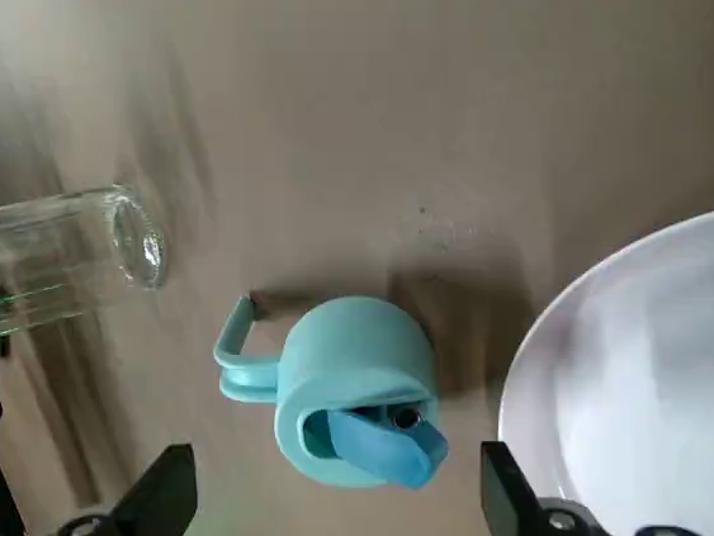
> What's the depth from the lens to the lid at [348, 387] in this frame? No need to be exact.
Approx. 16 centimeters
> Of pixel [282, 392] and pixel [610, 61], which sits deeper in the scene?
Pixel [282, 392]
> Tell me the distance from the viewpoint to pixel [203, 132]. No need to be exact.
Approx. 28 centimeters
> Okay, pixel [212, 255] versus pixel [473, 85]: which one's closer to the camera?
Pixel [473, 85]
